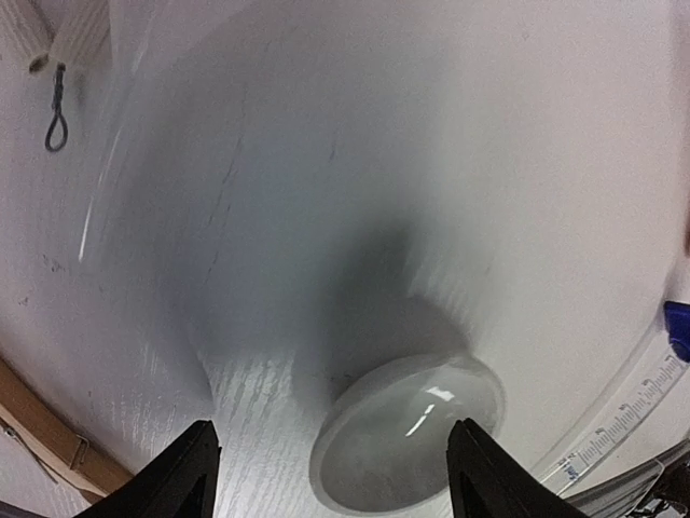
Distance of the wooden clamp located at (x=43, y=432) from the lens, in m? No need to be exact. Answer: 0.08 meters.
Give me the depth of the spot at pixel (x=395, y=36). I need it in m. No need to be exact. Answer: 0.08 meters.
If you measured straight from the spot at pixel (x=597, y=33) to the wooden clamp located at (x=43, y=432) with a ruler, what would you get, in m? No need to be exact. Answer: 0.24 meters.
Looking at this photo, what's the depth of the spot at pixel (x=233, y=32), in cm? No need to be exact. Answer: 7 centimeters.
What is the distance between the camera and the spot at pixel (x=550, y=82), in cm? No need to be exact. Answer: 10 centimeters.
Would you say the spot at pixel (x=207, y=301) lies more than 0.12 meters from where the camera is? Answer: No.
